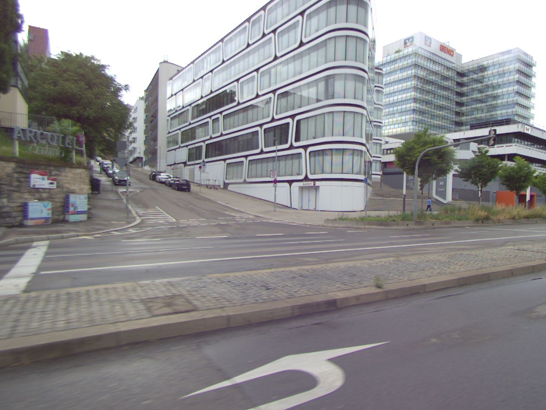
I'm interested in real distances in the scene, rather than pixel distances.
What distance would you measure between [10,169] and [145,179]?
121 feet

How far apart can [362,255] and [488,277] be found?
11.0 ft

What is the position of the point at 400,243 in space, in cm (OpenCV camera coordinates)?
(469, 137, 1289)

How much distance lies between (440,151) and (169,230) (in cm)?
1978

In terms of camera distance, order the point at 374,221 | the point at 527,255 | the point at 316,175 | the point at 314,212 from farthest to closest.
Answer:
the point at 316,175 > the point at 314,212 > the point at 374,221 > the point at 527,255

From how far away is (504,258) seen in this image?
823 centimetres

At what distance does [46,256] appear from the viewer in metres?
9.99

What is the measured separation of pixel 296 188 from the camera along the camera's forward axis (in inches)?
1547

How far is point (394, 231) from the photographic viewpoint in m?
17.8

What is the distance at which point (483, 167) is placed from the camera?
1227 inches

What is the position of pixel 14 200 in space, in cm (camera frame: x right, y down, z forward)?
(-1182, -21, 1706)

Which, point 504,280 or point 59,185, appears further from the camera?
point 59,185

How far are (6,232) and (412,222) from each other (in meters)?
22.2

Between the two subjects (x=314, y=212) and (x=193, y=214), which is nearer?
(x=193, y=214)

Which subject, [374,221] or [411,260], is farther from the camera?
[374,221]

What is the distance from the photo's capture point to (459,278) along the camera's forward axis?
6834 millimetres

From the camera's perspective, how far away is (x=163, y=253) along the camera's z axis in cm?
1057

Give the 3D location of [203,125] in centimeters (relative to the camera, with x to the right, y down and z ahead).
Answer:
(-1164, -1274, 6103)

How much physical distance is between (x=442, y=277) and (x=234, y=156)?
46.2 metres

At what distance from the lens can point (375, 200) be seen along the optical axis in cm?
4023

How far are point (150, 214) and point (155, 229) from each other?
7014 millimetres

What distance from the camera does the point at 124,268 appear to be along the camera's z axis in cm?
804

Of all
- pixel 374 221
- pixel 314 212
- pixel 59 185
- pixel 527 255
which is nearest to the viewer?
pixel 527 255
